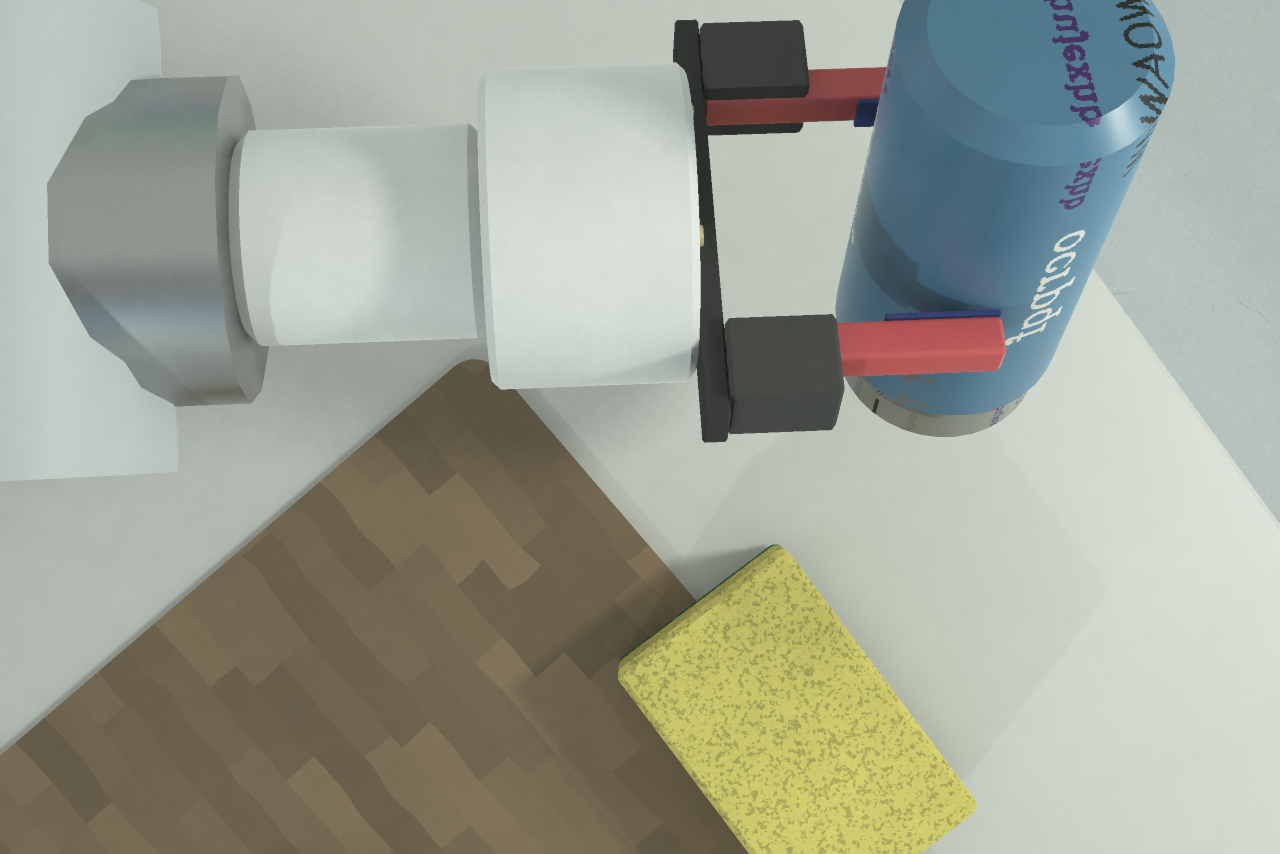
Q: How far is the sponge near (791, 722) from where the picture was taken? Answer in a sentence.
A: The camera is 59.3 cm from the sponge near (791, 722).
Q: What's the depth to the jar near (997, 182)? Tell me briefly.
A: 40.7 cm or so.
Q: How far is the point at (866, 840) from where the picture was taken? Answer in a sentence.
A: The point at (866, 840) sits about 59.3 cm away.
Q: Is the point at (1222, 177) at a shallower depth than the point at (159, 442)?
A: no
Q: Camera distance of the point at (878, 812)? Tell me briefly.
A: Roughly 59.3 cm from the viewpoint.
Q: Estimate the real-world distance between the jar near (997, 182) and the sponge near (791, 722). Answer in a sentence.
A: It's about 23.7 cm.
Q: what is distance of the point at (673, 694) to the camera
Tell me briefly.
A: Roughly 59.3 cm.
